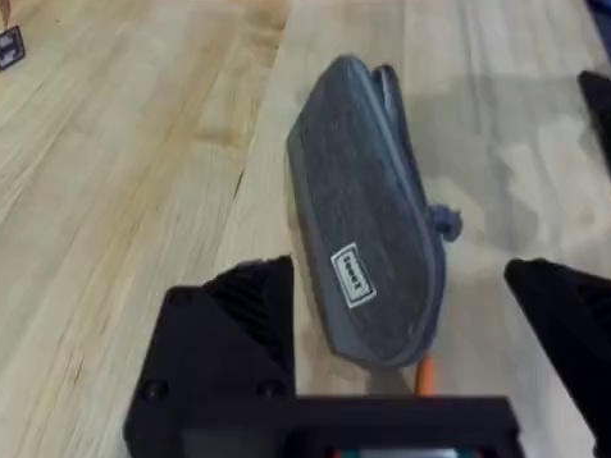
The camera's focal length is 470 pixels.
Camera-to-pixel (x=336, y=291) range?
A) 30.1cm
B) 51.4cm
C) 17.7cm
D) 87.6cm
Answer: A
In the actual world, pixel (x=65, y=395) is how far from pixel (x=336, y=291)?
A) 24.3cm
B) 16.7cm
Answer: B
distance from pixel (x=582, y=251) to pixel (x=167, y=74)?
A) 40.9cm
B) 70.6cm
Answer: A
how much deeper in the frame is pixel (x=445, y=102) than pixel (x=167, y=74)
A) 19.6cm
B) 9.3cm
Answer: B
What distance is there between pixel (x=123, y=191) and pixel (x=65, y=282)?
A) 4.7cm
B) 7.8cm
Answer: B
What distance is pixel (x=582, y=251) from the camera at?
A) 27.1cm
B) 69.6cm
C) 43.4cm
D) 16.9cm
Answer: C
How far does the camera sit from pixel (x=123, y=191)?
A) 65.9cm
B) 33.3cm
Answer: B
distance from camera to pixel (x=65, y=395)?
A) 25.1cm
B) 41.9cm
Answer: A
